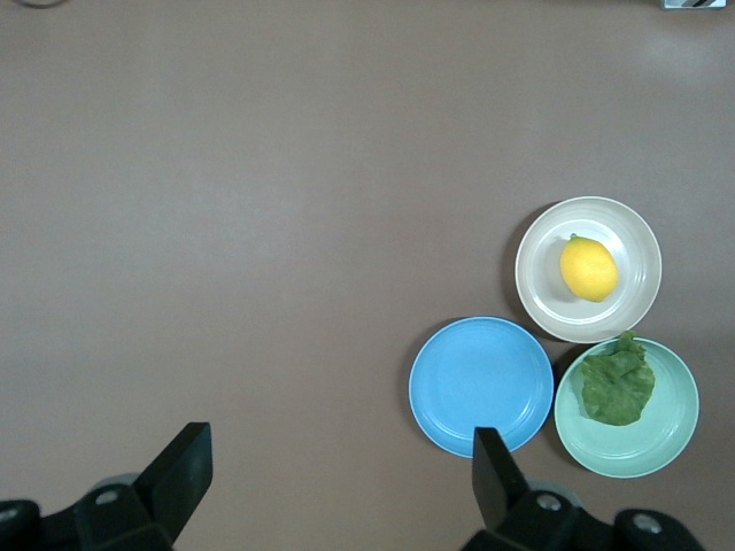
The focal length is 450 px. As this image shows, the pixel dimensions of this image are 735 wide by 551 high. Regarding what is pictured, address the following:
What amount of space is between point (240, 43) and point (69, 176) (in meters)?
0.303

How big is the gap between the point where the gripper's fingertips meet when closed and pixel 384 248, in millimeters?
470

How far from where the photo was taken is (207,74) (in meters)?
0.607

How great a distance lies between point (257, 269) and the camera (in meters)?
0.624

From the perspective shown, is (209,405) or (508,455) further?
(209,405)

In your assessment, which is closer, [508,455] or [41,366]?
[508,455]

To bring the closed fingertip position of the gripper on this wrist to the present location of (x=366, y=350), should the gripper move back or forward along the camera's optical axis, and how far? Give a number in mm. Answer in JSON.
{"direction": "forward", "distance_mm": 466}

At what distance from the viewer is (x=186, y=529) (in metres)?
0.650

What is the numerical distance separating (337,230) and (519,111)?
0.299m

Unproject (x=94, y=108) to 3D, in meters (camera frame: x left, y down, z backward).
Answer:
(0.383, -0.238, -0.611)

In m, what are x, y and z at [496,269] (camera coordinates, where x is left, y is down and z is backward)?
(-0.175, -0.016, -0.621)

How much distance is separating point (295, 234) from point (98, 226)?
279 mm

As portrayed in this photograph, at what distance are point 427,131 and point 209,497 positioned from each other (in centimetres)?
61.1

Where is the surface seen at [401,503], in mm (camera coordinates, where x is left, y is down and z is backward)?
(-44, 324, -644)

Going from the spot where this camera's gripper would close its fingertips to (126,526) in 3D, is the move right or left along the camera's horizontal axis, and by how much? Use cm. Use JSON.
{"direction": "left", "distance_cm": 4.2}

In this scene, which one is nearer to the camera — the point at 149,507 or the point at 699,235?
the point at 149,507

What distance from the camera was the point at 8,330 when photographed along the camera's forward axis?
63.2 centimetres

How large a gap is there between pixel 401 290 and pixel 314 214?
0.162m

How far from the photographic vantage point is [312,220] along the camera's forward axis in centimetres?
61.9

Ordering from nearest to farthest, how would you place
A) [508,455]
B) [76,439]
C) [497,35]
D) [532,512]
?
1. [532,512]
2. [508,455]
3. [497,35]
4. [76,439]

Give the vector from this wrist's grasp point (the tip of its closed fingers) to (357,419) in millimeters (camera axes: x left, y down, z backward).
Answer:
(9, 137, -473)

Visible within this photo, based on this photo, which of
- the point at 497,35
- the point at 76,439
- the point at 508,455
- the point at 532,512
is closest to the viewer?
the point at 532,512

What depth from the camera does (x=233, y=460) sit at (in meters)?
0.642

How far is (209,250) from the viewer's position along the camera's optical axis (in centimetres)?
62.3

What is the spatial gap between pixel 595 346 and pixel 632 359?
0.055 meters

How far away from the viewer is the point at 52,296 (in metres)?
0.628

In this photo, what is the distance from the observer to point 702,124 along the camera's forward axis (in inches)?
23.85
